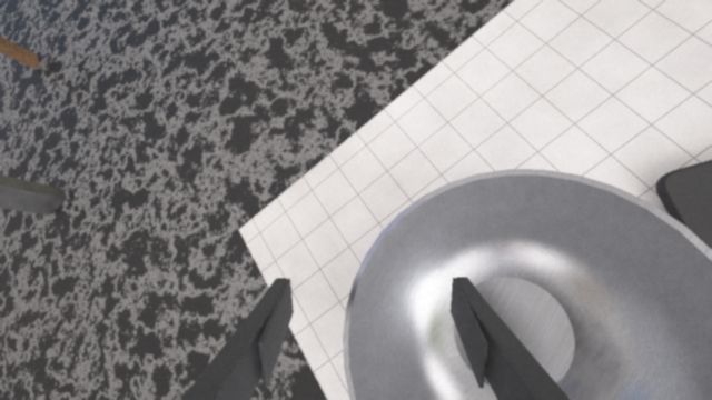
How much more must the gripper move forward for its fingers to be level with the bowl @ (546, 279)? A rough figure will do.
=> 6 cm.
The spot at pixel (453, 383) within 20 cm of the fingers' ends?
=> Yes.
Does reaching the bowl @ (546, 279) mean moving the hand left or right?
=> Right.
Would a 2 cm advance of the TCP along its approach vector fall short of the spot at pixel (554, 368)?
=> Yes.
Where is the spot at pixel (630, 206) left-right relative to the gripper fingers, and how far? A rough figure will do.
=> Right 11 cm.
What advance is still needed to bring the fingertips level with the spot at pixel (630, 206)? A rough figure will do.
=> 2 cm.
